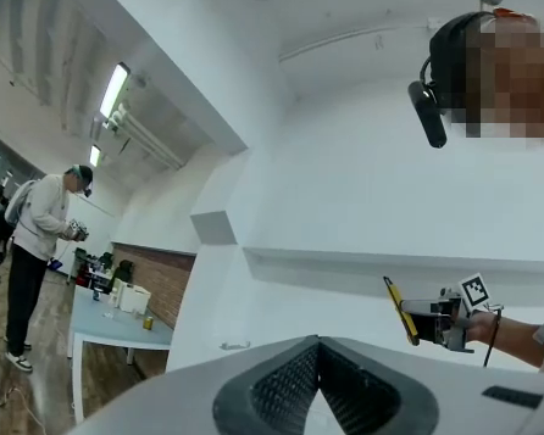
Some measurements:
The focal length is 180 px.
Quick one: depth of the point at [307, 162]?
Somewhere near 110 centimeters.
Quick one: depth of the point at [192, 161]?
Somewhere near 273 centimeters.
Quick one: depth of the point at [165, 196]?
Somewhere near 264 centimeters.
